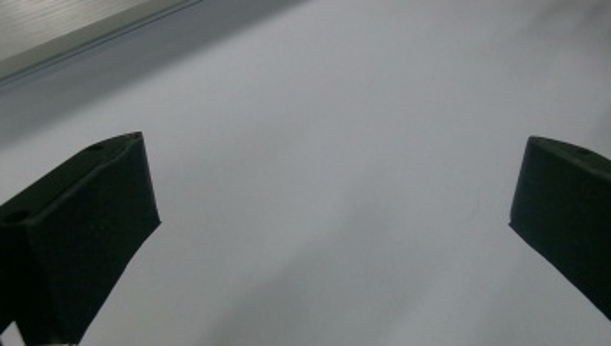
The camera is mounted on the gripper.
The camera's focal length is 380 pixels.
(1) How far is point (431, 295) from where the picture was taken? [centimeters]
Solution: 15.6 cm.
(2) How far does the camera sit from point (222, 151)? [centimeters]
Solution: 19.0 cm.
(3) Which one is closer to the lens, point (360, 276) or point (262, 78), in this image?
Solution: Point (360, 276).
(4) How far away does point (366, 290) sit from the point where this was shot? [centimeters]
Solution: 15.5 cm.
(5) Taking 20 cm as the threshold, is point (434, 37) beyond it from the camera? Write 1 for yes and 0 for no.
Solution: 1
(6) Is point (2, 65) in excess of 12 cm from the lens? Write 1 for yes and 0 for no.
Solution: 1
